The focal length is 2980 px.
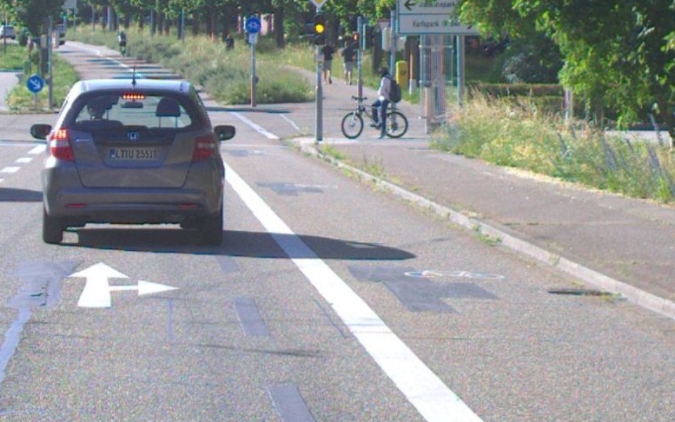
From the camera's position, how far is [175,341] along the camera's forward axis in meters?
17.0

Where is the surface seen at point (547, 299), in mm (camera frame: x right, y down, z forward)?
(1458, 607, 20793)

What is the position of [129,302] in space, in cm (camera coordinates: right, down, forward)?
(-139, 61, 1985)

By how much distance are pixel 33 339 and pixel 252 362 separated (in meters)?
1.52

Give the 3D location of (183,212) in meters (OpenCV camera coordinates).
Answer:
(-1.36, 0.01, 26.37)

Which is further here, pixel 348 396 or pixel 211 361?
pixel 211 361

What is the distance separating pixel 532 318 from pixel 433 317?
66 centimetres

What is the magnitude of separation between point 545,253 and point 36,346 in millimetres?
10899

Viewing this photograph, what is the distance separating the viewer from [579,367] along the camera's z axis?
15857 millimetres

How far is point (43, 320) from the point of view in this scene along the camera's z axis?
715 inches

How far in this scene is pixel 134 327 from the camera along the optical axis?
1776cm

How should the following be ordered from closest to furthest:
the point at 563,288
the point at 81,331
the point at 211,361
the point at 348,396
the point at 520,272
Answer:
the point at 348,396
the point at 211,361
the point at 81,331
the point at 563,288
the point at 520,272

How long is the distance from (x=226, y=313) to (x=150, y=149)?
7.42 meters

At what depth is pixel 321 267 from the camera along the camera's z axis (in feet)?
78.4

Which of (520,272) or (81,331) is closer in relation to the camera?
(81,331)

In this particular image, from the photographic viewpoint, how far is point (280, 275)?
22702 mm

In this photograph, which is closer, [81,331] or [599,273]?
[81,331]

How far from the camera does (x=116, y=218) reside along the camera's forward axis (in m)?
26.7

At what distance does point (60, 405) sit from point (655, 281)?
9.13m

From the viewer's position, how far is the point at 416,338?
687 inches

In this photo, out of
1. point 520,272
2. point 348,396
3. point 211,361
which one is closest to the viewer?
point 348,396

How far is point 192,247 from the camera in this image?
2631 centimetres

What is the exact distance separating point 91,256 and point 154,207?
1.59 meters
